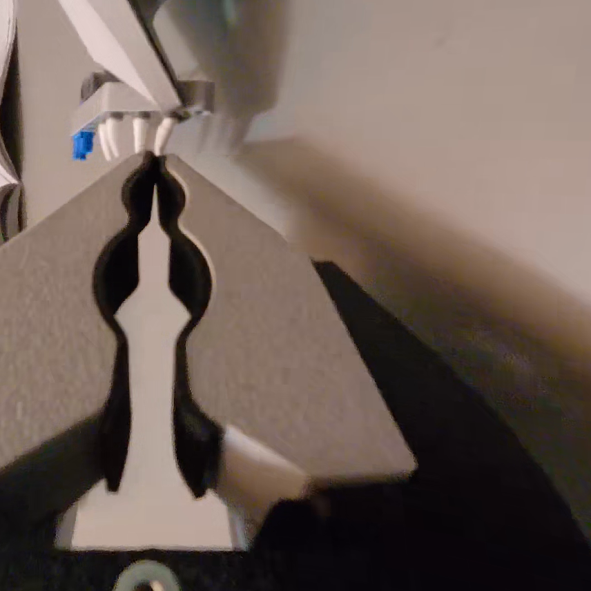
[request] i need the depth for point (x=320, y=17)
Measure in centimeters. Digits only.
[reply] 14.3
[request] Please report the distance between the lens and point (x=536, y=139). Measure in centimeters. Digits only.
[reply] 11.4
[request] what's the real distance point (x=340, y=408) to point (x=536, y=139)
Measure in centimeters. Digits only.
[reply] 6.8
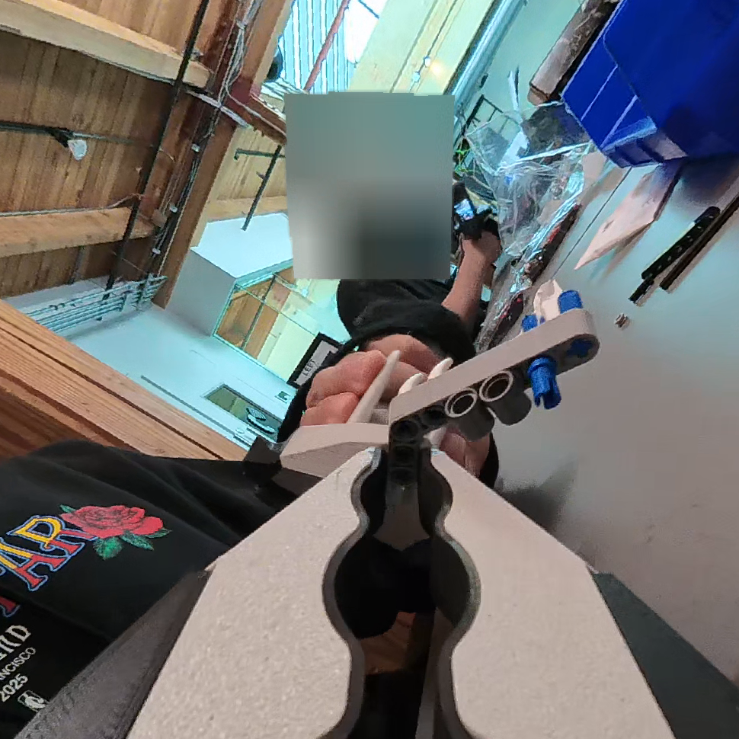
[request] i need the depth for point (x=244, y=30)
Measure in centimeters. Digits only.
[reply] 538.1
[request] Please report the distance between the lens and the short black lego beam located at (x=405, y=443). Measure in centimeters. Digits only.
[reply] 13.7
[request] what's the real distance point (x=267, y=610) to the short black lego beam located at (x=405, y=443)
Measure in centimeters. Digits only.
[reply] 6.2
